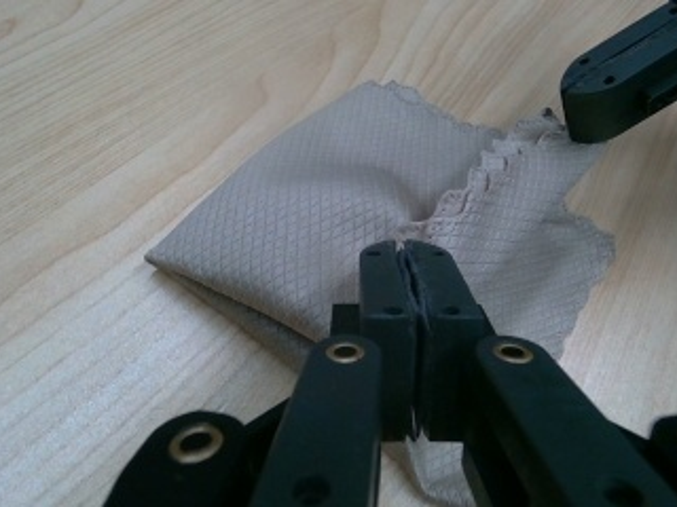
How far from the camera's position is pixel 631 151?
22.0 cm

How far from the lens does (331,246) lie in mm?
129

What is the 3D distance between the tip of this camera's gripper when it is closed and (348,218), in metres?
0.03

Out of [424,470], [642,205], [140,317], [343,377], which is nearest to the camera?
[343,377]

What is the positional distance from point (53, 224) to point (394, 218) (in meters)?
0.11

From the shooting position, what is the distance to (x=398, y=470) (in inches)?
4.44

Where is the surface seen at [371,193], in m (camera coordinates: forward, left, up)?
(0.151, -0.011, 0.020)

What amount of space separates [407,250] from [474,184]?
0.124ft

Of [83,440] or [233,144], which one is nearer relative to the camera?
[83,440]

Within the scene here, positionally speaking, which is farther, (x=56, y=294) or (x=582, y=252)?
(x=582, y=252)

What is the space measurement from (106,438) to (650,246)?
0.693ft

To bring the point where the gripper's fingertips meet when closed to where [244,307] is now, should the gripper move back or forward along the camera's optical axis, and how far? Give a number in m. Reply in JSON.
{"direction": "forward", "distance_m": 0.030}

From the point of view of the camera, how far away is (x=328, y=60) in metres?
0.22

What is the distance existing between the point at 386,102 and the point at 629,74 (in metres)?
0.09

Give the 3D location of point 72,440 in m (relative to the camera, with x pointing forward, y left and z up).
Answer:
(0.122, 0.070, -0.049)

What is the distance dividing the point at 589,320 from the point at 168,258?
0.485 feet

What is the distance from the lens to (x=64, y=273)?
14.6 centimetres

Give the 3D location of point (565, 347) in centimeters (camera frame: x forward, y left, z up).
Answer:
(15.7, -8.0, -3.3)

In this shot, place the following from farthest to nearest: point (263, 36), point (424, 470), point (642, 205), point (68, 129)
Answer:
point (263, 36)
point (642, 205)
point (68, 129)
point (424, 470)

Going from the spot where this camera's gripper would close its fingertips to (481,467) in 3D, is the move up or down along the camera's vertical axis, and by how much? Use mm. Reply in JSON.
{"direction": "down", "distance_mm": 25}

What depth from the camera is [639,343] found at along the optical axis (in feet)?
0.54

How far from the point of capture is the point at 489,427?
0.07 meters

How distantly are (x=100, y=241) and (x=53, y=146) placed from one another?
4.7 centimetres

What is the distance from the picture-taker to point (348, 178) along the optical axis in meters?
0.16

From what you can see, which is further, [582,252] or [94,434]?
[582,252]

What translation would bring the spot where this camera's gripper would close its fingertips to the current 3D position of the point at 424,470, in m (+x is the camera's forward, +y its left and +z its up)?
(-0.002, -0.007, -0.045)

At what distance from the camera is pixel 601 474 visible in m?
0.05
